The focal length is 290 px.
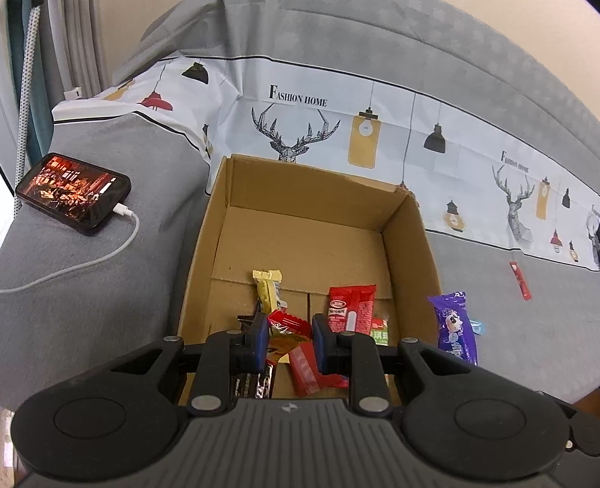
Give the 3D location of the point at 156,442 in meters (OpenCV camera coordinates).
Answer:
(-0.028, 0.039, 0.041)

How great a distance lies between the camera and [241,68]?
48.3cm

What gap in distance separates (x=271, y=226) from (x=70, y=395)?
1.294ft

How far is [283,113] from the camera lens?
53.9cm

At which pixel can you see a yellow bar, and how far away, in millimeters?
(267, 290), 345 millimeters

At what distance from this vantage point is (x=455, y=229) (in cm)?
56.5

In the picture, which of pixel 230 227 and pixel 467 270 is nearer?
pixel 230 227

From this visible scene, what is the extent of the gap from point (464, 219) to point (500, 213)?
14.2 centimetres

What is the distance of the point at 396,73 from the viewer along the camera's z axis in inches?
19.89

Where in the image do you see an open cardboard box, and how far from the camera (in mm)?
[409,240], 393 mm

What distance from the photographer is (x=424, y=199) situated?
0.581m

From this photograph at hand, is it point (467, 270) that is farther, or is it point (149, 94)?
point (467, 270)

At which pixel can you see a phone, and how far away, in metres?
[71, 194], 0.223 metres

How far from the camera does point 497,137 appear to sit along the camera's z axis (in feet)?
1.855

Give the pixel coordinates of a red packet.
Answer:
(350,308)

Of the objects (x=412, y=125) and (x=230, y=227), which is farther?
(x=412, y=125)

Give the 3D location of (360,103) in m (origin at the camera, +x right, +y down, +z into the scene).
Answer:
(0.128, -0.294, 0.537)

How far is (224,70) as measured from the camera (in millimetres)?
489

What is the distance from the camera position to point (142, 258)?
0.263 meters

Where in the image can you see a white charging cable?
[88, 263]

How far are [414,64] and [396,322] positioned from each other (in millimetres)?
526

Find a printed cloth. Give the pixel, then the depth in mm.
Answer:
[375,124], 554 mm

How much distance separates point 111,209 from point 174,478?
0.865ft
